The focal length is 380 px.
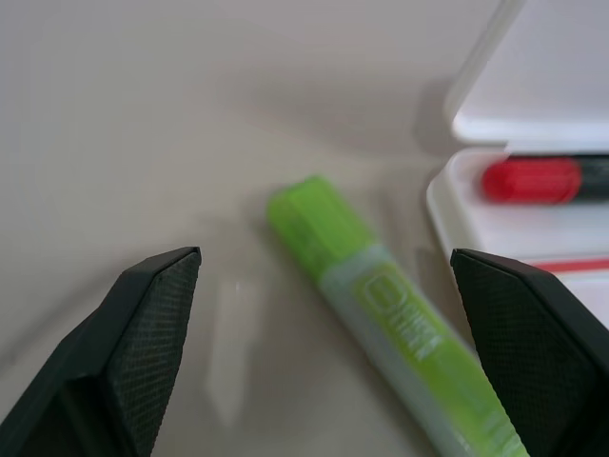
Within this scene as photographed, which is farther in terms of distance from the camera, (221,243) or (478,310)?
(221,243)

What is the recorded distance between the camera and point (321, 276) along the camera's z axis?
12.5 centimetres

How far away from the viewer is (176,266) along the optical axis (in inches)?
3.34

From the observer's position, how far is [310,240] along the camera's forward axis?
5.07 inches

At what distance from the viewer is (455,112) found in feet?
0.50

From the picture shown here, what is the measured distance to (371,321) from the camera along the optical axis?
0.12 metres

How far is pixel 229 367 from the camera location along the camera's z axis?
0.11 m

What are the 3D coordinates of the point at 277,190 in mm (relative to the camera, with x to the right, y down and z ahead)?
(-9, -15, 144)

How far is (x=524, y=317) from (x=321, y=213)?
0.07m

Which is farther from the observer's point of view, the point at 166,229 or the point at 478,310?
the point at 166,229

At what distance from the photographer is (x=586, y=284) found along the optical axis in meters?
0.13

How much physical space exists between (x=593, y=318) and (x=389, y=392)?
0.205 ft

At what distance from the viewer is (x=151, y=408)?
0.07m

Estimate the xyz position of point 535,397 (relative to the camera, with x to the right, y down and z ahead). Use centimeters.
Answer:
(4.3, 3.1, 6.7)

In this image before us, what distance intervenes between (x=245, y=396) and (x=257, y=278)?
0.120 feet

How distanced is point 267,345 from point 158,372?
4.7 cm

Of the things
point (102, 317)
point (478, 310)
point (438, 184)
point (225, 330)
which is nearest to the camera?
point (102, 317)

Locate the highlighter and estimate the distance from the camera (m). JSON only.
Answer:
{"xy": [382, 305], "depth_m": 0.117}
